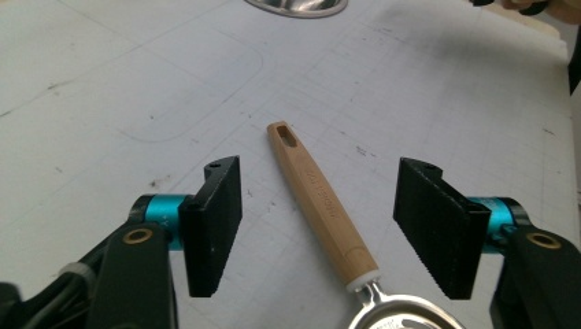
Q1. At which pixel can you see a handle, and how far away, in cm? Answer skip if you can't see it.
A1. (318, 199), 17.5 centimetres

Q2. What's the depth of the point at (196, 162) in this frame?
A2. Approximately 19.8 centimetres.

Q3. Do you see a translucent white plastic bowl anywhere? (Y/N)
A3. N.

